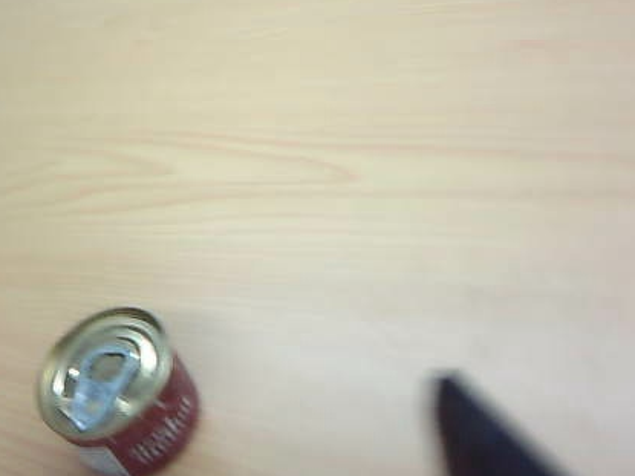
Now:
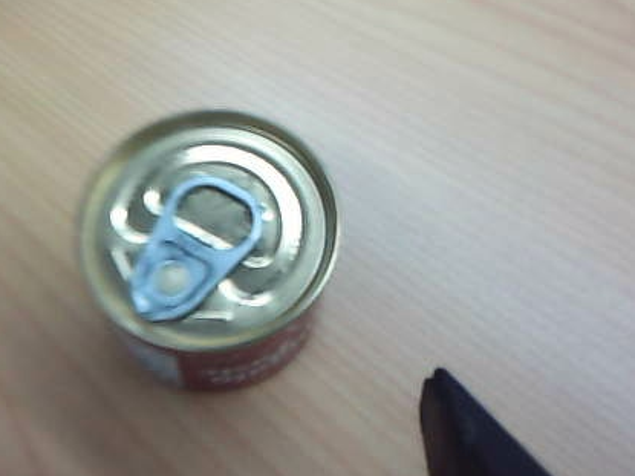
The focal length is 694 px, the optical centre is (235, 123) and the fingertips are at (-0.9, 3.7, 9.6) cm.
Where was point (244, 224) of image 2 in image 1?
[122, 363]
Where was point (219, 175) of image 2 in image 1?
[105, 346]
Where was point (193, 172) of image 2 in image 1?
[92, 351]
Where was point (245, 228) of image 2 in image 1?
[123, 365]
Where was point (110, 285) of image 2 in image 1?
[61, 421]
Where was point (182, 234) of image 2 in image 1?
[94, 384]
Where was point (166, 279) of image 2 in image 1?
[90, 409]
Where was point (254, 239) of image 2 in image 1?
[130, 368]
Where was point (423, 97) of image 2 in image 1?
[230, 262]
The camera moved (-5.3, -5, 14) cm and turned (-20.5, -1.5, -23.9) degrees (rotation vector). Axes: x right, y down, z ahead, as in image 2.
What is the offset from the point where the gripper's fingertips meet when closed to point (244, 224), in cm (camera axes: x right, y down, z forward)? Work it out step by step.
Match in image 1: (122, 363)
Lens distortion: small
Without the rotation = (122, 363) rotated by (20.5, 1.5, 23.9) degrees = (111, 53)
Parallax in y = 53 - 224 = -171 px
Pixels from centre = 53 - 123 = -70 px
Depth = (focal length * move down - pixels from centre * move ahead) / parallax = (694 * (-5) - (-70) * 14) / (-171) = (-3470 - (-980)) / (-171) = -2490 / (-171) = 14.6 cm
Right of the camera = (x - centre x) * depth / focal length = (244 - 235) * 14.6 / 694 = 0.2 cm
Down from the camera = (y - centre y) * depth / focal length = (224 - 123) * 14.6 / 694 = 2.1 cm
From the fingertips = (right, down, depth) - fingertips = (0.2, 2.1, 14.6) - (-0.9, 3.7, 9.6) = (1.1, -1.6, 5.0) cm
Is that point where the fingertips would close? no
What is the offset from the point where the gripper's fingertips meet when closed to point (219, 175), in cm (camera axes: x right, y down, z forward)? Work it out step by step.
Match in image 1: (105, 346)
Lens distortion: small
Without the rotation = (105, 346) rotated by (20.5, 1.5, 23.9) degrees = (102, 32)
Parallax in y = 32 - 175 = -143 px
Pixels from centre = 32 - 123 = -91 px
Depth = (focal length * move down - pixels from centre * move ahead) / parallax = (694 * (-5) - (-91) * 14) / (-143) = (-3470 - (-1274)) / (-143) = -2196 / (-143) = 15.4 cm
Right of the camera = (x - centre x) * depth / focal length = (219 - 235) * 15.4 / 694 = -0.4 cm
Down from the camera = (y - centre y) * depth / focal length = (175 - 123) * 15.4 / 694 = 1.2 cm
From the fingertips = (right, down, depth) - fingertips = (-0.4, 1.2, 15.4) - (-0.9, 3.7, 9.6) = (0.5, -2.5, 5.8) cm
Is that point where the fingertips would close? no
